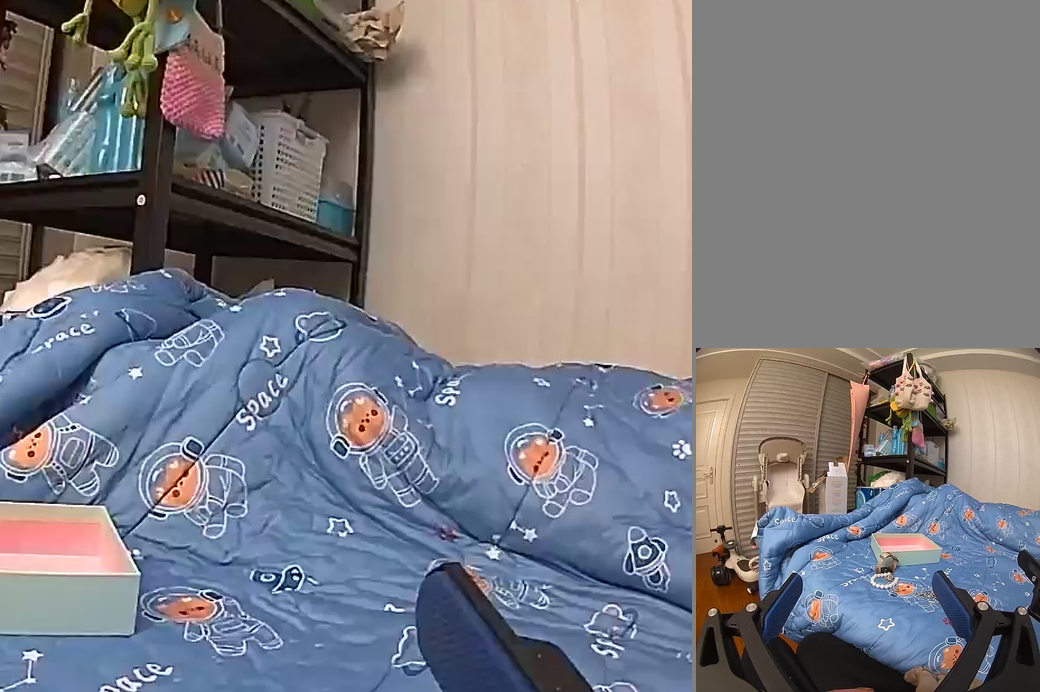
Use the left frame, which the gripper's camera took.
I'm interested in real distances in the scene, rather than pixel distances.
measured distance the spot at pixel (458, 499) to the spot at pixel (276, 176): 88.3 centimetres
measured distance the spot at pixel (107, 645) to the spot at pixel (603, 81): 151.9 centimetres
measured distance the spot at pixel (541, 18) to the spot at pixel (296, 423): 130.5 centimetres
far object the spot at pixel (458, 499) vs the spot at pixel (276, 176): the spot at pixel (276, 176)
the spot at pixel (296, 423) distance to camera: 69.5 centimetres
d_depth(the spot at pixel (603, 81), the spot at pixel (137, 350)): 71.6 centimetres
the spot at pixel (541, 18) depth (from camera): 150.5 centimetres
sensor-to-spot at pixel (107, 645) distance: 41.3 centimetres
